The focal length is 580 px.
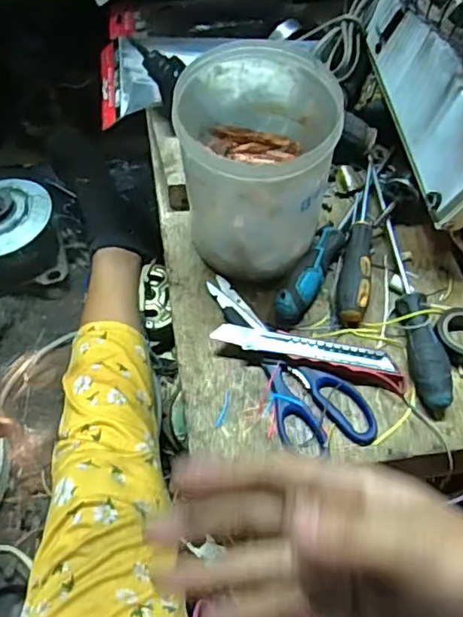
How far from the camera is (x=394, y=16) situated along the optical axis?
0.63m

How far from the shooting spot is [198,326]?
0.56 meters

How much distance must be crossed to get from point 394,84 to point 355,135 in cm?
6.5

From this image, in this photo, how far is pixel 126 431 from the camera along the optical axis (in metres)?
0.63

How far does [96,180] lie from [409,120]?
45.2cm

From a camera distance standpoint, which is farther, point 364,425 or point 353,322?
point 353,322

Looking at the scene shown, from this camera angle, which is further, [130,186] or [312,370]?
[130,186]

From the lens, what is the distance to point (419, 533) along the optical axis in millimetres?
222

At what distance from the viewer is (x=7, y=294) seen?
92.0 cm

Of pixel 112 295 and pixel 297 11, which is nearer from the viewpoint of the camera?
pixel 297 11

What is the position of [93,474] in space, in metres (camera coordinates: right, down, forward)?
(-0.134, 0.161, 0.561)

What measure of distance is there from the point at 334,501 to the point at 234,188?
28.4 centimetres

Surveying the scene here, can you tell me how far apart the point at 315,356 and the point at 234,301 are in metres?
0.10

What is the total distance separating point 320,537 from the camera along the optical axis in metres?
0.22

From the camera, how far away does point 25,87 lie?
94.4 cm

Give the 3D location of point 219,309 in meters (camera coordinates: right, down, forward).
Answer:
(-0.011, 0.001, 0.568)

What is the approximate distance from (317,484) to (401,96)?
48.9 cm

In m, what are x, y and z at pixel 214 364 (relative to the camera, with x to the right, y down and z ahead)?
(-0.016, 0.053, 0.544)

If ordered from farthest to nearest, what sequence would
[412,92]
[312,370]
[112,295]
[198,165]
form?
1. [112,295]
2. [412,92]
3. [312,370]
4. [198,165]

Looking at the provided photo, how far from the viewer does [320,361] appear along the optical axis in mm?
532

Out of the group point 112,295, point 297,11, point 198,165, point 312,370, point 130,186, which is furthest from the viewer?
point 130,186

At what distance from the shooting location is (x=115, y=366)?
0.69 meters
